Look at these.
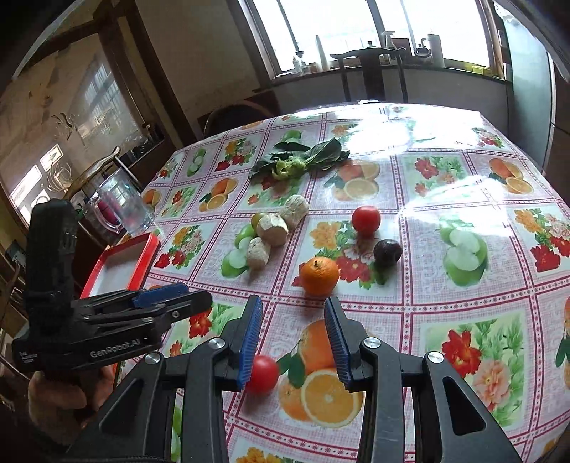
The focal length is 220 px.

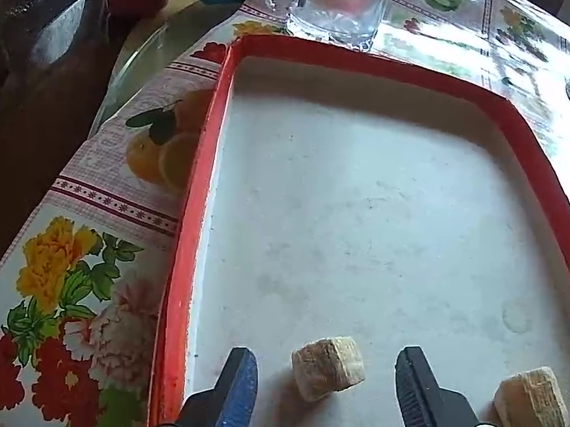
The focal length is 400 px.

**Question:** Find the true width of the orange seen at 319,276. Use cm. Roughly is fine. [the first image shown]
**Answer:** roughly 4 centimeters

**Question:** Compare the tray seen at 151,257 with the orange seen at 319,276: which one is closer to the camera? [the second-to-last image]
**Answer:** That would be the orange.

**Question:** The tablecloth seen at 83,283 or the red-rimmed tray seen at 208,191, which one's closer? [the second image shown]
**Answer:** That would be the tablecloth.

